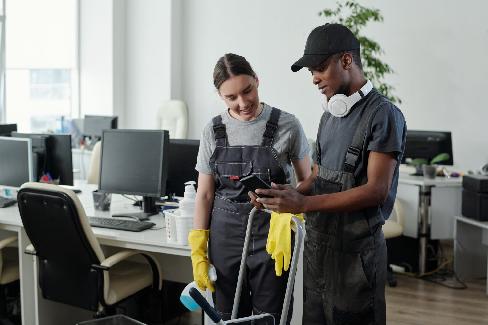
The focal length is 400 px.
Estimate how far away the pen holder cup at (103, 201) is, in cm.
245.7
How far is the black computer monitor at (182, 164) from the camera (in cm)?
235.2
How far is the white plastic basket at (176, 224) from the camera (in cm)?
181.7
